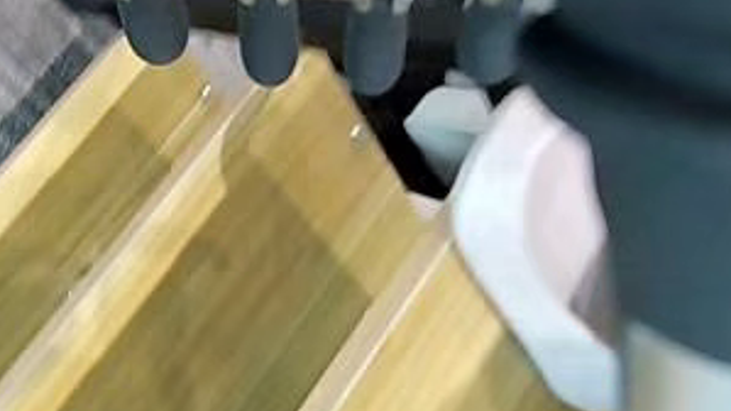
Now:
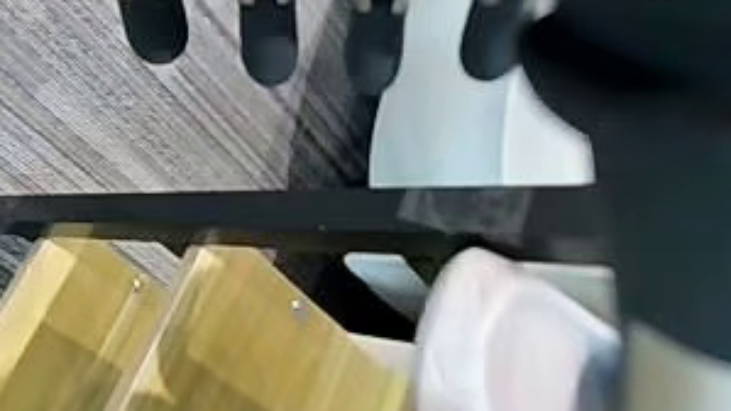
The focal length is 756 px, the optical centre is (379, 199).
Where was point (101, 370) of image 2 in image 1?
[158, 164]
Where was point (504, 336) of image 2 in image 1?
[550, 169]
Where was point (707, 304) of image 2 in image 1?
on the gripper
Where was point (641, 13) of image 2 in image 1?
on the gripper
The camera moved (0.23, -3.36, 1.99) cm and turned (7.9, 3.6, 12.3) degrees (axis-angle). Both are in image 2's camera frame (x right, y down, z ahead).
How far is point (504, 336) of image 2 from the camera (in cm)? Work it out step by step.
Match in image 1: (550, 169)
Lens distortion: small
With the camera's turn undone = (550, 169) rotated by (-7.9, -3.6, -12.3) degrees = (502, 242)
Parallax in y = 242 - 336 = -94 px
Pixels from centre = 242 - 199 = 43 px
Depth = (focal length * move down - pixels from centre * move ahead) / parallax = (756 * (-3.36) - 43 * 1.99) / (-94) = (-2540.16 - 85.57) / (-94) = -2625.73 / (-94) = 27.9 cm
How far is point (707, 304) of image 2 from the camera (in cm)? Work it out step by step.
Match in image 1: it moves with the camera, so can't triangulate
Depth by eye: about 6.5 cm
